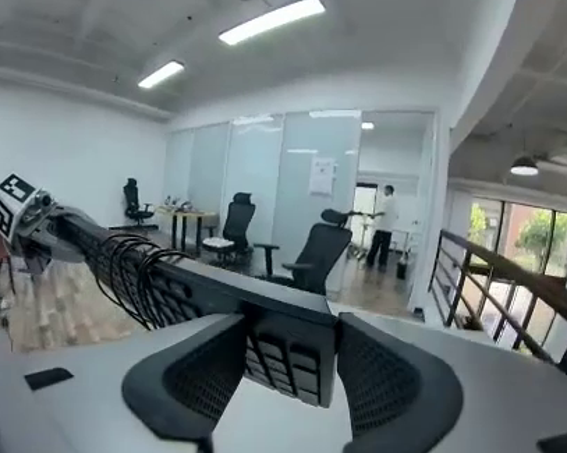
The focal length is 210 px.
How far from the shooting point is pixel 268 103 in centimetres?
299.8

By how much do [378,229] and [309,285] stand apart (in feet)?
8.528

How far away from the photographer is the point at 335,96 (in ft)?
8.053

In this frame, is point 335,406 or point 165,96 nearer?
point 335,406

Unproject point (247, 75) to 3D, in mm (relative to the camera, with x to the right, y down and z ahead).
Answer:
(-649, -2624, 3158)

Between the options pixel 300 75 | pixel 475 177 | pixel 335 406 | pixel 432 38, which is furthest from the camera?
pixel 475 177

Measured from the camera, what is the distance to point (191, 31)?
2.387m

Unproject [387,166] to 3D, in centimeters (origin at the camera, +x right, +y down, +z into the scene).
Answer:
(242.0, -136.9, 444.7)

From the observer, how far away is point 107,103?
3.310 metres

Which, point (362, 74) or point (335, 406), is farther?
point (362, 74)

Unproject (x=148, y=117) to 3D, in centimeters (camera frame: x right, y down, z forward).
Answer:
(-323.4, -254.0, 415.6)

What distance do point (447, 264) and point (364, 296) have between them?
247.4cm

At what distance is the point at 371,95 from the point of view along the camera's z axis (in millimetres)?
2219

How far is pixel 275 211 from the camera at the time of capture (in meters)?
3.062

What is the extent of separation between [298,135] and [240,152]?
3.600 feet

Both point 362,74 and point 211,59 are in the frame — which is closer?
point 362,74

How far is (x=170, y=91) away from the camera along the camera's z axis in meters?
3.756

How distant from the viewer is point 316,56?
2480mm

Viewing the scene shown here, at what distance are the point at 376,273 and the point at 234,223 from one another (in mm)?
2479

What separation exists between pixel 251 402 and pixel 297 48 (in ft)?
12.220

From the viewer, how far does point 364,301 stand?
241.9 centimetres

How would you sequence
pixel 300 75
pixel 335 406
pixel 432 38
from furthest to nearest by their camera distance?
1. pixel 300 75
2. pixel 432 38
3. pixel 335 406

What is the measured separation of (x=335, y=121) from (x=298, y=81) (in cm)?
90.5
